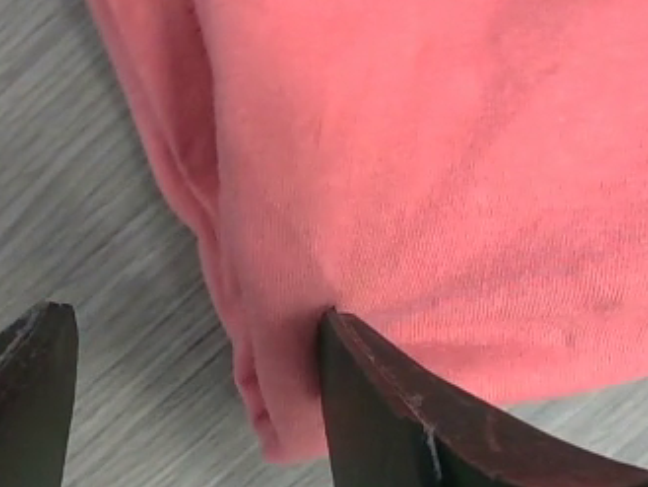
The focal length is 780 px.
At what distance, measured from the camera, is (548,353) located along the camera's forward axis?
0.177m

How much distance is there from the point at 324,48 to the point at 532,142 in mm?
49

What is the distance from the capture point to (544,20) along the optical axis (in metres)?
0.167

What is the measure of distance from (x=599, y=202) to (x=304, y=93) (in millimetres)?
67

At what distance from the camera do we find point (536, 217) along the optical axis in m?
0.171

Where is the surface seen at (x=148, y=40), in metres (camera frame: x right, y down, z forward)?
(-0.036, -0.042, 0.156)

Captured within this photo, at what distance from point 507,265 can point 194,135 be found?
7.2 cm

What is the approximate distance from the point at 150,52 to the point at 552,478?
0.117m

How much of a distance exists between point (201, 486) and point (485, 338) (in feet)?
0.241

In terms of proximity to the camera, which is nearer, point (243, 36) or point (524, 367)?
point (243, 36)

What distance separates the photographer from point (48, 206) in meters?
0.168

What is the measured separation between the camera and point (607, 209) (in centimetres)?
17.3

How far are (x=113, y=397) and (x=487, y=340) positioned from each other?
0.085 m

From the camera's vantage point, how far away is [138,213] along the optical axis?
0.171 meters

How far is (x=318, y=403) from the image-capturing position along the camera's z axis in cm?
16.9

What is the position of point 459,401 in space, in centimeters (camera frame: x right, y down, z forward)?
(1.7, 2.0, 10.0)

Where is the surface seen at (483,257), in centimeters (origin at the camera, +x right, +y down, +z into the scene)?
(3.3, 0.3, 16.9)

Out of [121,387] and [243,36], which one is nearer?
[243,36]

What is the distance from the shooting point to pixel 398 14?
16.1cm

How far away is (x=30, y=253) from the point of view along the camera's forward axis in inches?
6.64
